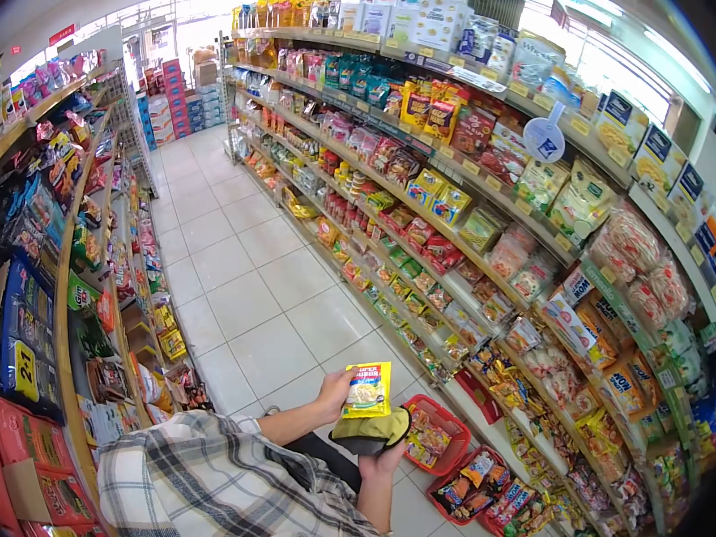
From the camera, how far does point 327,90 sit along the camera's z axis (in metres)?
0.996

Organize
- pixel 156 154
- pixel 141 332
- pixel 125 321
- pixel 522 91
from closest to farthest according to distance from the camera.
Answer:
pixel 522 91 < pixel 125 321 < pixel 141 332 < pixel 156 154

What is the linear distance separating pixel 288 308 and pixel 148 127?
2468 mm

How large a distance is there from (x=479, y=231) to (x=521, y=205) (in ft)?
0.632

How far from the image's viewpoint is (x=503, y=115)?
70.3 centimetres

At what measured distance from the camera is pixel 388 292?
132.6 centimetres

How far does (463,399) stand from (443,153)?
43.40 inches

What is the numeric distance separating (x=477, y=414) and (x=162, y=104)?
3643 mm

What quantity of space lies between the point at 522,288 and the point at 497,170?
0.361 meters

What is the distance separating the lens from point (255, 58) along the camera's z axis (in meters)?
1.271

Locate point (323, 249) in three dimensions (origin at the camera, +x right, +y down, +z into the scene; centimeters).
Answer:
(-20.5, -11.6, 163.6)

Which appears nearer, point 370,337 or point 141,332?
point 141,332

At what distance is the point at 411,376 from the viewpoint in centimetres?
136.0

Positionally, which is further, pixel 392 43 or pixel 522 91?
pixel 392 43

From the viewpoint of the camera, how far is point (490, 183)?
2.252ft

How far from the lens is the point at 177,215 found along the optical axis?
5.605 feet

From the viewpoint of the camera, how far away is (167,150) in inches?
82.44

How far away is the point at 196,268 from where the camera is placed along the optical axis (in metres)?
1.493

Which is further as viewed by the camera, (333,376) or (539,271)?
(539,271)

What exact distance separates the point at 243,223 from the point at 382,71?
1.331 m

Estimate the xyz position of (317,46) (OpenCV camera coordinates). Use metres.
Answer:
(-0.204, -1.268, 1.179)

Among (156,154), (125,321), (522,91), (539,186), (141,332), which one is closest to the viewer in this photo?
(522,91)

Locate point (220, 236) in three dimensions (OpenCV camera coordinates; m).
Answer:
(-0.913, -0.216, 1.672)
